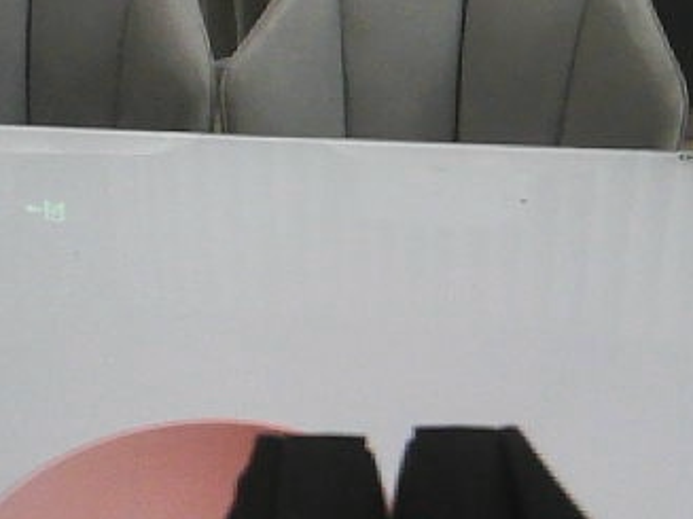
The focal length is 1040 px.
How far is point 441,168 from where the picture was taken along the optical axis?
2.718 ft

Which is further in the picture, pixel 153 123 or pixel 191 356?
pixel 153 123

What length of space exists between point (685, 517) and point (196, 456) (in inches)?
7.93

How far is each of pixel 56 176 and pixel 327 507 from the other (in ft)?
2.478

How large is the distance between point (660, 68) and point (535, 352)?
0.538 meters

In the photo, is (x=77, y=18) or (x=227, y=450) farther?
(x=77, y=18)

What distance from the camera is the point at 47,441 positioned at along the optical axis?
480mm

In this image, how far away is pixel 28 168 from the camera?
0.830 meters

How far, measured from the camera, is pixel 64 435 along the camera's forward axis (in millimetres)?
484

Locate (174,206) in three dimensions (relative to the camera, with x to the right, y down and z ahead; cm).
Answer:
(-12.4, -3.8, 75.2)

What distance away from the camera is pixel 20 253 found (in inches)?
26.64

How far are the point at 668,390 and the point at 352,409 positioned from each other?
0.159m

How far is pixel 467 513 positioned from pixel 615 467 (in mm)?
381

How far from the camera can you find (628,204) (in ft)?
2.487

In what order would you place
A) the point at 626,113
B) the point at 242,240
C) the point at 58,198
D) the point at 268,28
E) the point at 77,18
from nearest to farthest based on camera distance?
the point at 242,240 → the point at 58,198 → the point at 626,113 → the point at 268,28 → the point at 77,18

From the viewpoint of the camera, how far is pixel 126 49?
1.156 meters

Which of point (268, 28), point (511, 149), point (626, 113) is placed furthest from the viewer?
point (268, 28)

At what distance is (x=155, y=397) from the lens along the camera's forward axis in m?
0.515

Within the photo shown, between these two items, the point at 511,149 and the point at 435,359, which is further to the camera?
the point at 511,149

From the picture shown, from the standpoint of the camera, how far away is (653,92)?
999 mm

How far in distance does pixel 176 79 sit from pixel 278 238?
45.5cm

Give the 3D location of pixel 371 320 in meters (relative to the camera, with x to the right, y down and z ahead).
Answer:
(0.014, 0.035, 0.589)

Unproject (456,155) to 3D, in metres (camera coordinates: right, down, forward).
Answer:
(0.091, -0.086, 0.856)
